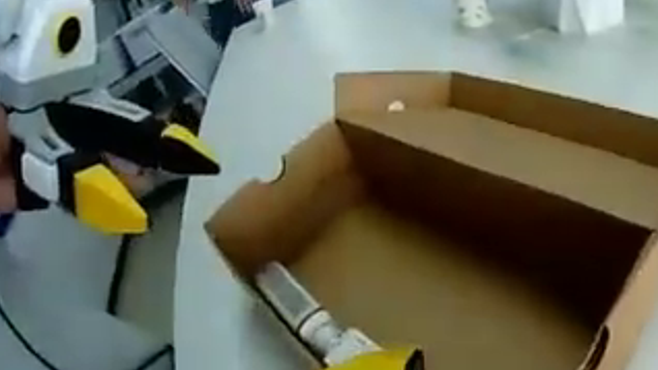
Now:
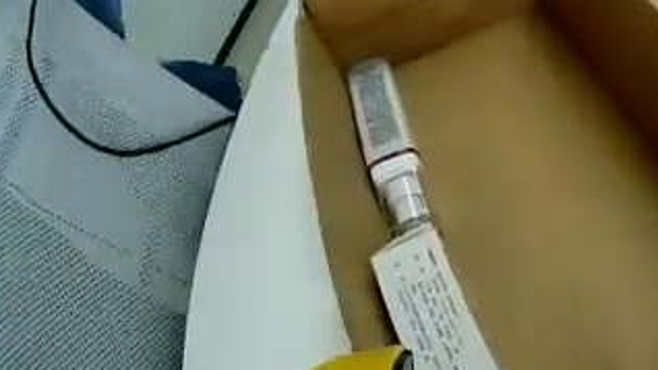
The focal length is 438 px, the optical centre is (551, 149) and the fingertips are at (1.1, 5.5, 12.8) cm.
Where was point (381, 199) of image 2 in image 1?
[313, 348]
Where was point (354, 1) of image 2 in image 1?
[242, 222]
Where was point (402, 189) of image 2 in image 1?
[325, 335]
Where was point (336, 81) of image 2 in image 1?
[248, 286]
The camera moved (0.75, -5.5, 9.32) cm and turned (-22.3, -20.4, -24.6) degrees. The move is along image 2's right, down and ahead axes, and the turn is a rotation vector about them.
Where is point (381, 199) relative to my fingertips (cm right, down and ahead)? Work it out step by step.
In image 1: (313, 348)
Lens distortion: too large to triangulate
Depth: about 21.0 cm
Right of the camera: about -8.6 cm
Down from the camera: about 2.5 cm
From the fingertips = (right, down, depth) - fingertips = (-8.6, 2.5, 21.0) - (1.1, 5.5, 12.8) = (-9.7, -3.0, 8.2) cm
Between the fingers? no
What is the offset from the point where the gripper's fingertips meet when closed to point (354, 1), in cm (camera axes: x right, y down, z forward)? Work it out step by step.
In image 1: (242, 222)
Lens distortion: too large to triangulate
Depth: about 23.2 cm
Right of the camera: about -11.7 cm
Down from the camera: about -8.9 cm
From the fingertips = (right, down, depth) - fingertips = (-11.7, -8.9, 23.2) - (1.1, 5.5, 12.8) = (-12.8, -14.4, 10.4) cm
Between the fingers? no
